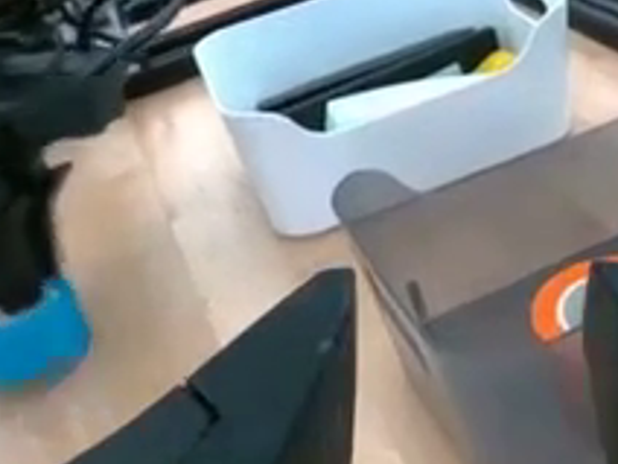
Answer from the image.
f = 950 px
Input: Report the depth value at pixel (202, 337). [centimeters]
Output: 46.2 cm
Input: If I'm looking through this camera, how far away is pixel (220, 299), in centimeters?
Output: 48.3 cm
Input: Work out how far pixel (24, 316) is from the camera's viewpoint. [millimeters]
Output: 453 mm
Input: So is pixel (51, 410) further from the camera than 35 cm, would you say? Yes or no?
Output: yes
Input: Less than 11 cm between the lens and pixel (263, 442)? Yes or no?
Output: yes
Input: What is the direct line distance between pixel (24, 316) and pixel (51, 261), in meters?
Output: 0.034 m
